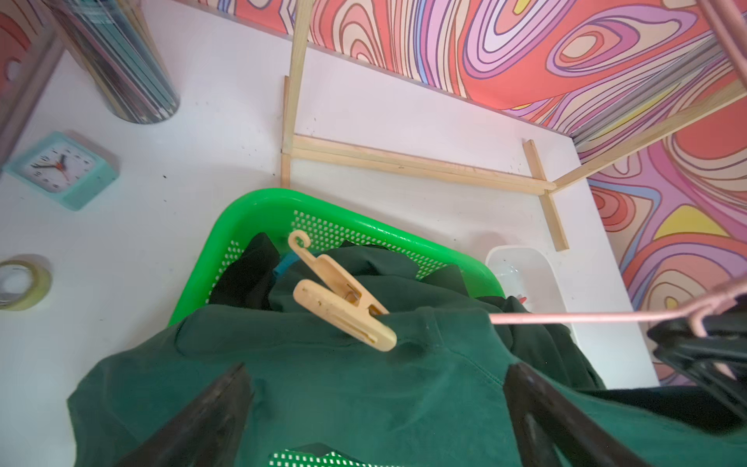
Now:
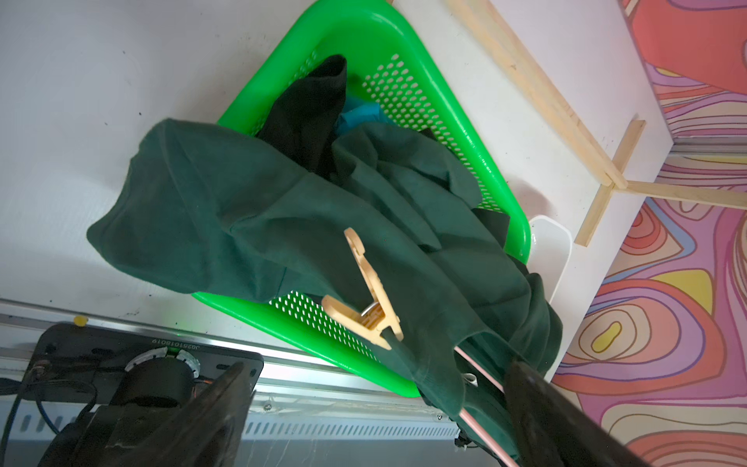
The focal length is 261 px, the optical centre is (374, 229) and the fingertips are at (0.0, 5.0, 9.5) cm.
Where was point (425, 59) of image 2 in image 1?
[315, 201]
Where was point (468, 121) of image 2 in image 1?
[375, 220]
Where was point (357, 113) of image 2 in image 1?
[284, 262]
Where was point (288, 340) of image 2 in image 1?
out of view
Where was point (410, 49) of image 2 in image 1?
[301, 202]
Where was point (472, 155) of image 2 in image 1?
[392, 239]
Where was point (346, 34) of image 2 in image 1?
[255, 218]
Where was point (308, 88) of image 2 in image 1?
[239, 267]
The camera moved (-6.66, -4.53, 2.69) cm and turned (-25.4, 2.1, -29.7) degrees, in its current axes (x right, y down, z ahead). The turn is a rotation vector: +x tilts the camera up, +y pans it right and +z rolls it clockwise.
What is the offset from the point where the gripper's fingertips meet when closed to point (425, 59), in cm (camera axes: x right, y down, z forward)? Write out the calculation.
In image 1: (315, 201)
Lens distortion: small
Without the rotation = (315, 201) rotated by (25.4, -2.1, 29.7) degrees = (353, 37)
Shift in x = 353 - 425 = -72 px
Pixels from centre = 353 - 374 = -21 px
Depth = (focal length * move right - pixels from centre * move ahead) / shift = (261 * (-6.66) - (-21) * 2.69) / (-72) = (-1738.26 - (-56.49)) / (-72) = -1681.77 / (-72) = 23.4 cm
Right of the camera ~ 4.5 cm
Down from the camera ~ -14.3 cm
From the fingertips = (right, down, depth) - fingertips = (4.5, -14.3, 23.4) - (0.0, 5.0, 9.5) = (4.5, -19.3, 13.9) cm
Between the fingers? no
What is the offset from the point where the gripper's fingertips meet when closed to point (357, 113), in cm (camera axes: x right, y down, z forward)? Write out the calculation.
In image 1: (284, 262)
Lens distortion: small
Without the rotation = (284, 262) rotated by (25.4, -2.1, 29.7) degrees = (292, 90)
Shift in x = 292 - 357 = -65 px
Pixels from centre = 292 - 374 = -82 px
Depth = (focal length * move right - pixels from centre * move ahead) / shift = (261 * (-6.66) - (-82) * 2.69) / (-65) = (-1738.26 - (-220.58)) / (-65) = -1517.68 / (-65) = 23.3 cm
Right of the camera ~ -1.5 cm
Down from the camera ~ -9.8 cm
From the fingertips = (right, down, depth) - fingertips = (-1.5, -9.8, 23.3) - (0.0, 5.0, 9.5) = (-1.5, -14.8, 13.8) cm
Between the fingers? no
